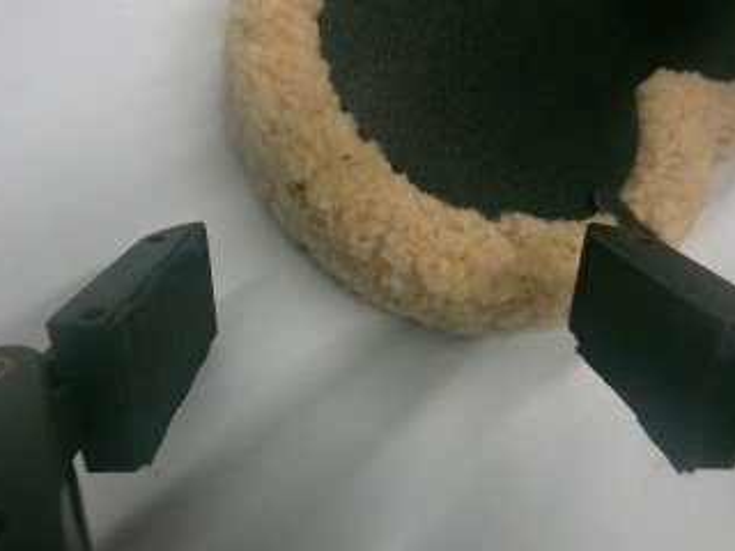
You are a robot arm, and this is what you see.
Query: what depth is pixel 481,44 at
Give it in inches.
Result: Roughly 5 inches.
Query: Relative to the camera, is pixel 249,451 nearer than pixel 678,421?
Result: No.
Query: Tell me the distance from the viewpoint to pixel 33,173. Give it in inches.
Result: Roughly 4 inches.
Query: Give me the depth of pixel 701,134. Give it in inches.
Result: Roughly 5 inches.
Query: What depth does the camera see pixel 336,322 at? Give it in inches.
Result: Roughly 5 inches.
